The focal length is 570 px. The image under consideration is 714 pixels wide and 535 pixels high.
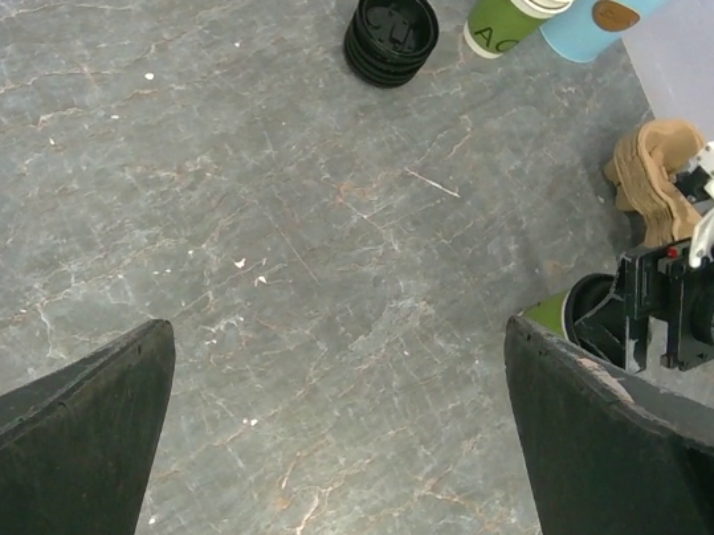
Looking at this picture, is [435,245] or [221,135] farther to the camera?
[435,245]

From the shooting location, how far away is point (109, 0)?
0.550 m

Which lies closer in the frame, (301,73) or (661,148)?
(301,73)

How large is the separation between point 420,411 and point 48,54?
1.595 feet

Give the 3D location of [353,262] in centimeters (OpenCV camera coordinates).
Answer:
(-0.4, -0.5, 57.5)

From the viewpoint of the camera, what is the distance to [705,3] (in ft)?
2.378

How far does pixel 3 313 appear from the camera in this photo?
0.456 metres

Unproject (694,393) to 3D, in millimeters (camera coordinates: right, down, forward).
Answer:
(402, 151, 689)

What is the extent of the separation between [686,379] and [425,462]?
1.179 ft

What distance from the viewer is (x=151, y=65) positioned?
54.9 centimetres

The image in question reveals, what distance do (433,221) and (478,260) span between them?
6.5 centimetres

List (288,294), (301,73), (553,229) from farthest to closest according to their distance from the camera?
(553,229) > (301,73) > (288,294)

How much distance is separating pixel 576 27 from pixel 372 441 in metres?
0.551

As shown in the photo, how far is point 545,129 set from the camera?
27.80 inches

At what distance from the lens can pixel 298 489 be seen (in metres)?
0.505

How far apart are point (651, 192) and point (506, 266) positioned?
183mm

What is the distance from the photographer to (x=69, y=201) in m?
0.494

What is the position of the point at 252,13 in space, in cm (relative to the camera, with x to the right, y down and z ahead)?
(-11.2, -27.0, 60.2)

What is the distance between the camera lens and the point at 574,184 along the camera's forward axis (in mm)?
702

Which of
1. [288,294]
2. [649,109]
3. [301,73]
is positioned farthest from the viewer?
[649,109]

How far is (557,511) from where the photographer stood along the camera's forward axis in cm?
11.4

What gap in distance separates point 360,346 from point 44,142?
1.126ft

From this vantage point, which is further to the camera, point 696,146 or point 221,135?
point 696,146
